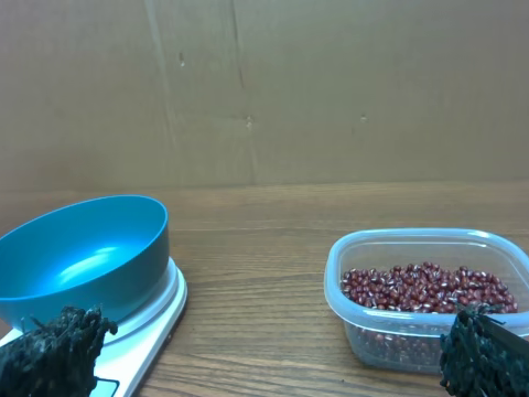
**To centre the blue bowl at (81, 258), which direction would be counterproductive to pan, right or left? Return JSON.**
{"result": "right"}

**To put the blue bowl at (81, 258) at the image centre by sliding the object itself, should it move left or right? Return JSON.**
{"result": "right"}

**Is the claim 'the white scale at (132, 346) is not on the right side of the photo' correct? Return JSON.**
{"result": "yes"}

**Using clock directions with 12 straight ahead, is the white scale at (132, 346) nearer 3 o'clock or 9 o'clock for someone behind the camera facing the same way? Return JSON.**
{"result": "9 o'clock"}

